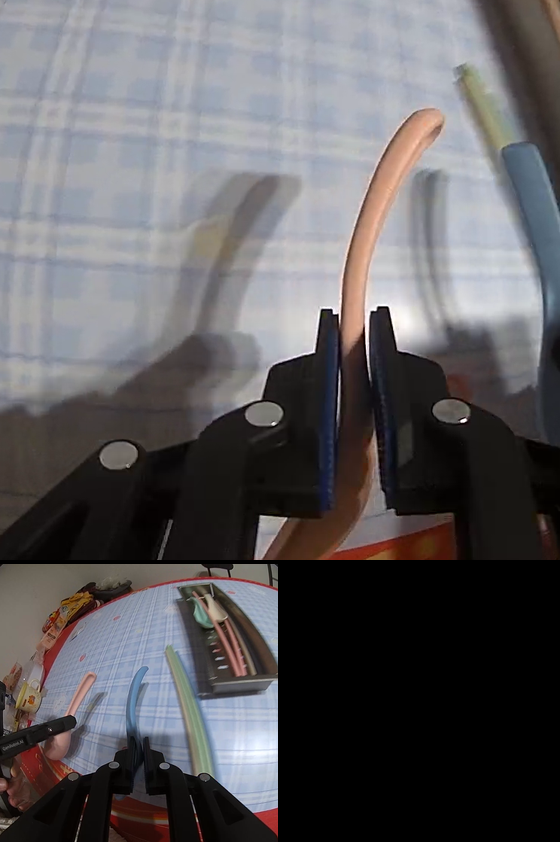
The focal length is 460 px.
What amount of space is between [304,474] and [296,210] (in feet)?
0.417

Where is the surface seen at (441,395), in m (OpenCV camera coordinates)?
(0.031, 0.024, 0.086)

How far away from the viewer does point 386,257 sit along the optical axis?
0.193m

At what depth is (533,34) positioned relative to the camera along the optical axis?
22.9cm

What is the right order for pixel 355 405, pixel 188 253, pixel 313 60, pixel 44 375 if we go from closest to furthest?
pixel 355 405, pixel 44 375, pixel 188 253, pixel 313 60

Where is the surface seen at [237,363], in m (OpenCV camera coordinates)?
(-0.016, 0.030, 0.167)

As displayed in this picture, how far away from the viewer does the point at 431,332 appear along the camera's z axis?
19.3cm

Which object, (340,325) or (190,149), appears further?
(190,149)

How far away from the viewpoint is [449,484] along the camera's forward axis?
0.222 feet

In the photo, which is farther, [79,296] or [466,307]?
[466,307]

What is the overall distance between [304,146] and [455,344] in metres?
0.110

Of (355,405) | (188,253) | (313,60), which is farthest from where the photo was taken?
(313,60)

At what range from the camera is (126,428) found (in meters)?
0.152

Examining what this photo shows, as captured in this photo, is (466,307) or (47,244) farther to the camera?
(466,307)

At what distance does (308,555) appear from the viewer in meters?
0.091

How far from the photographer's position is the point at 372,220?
0.119 m

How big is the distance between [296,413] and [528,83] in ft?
0.880

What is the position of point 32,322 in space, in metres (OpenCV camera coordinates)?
(-0.088, 0.017, 0.148)

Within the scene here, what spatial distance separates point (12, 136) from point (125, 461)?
141 mm

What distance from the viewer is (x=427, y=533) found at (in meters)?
0.175

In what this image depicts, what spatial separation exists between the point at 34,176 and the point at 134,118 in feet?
0.153

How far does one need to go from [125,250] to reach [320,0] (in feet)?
0.528

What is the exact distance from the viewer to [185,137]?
0.577ft
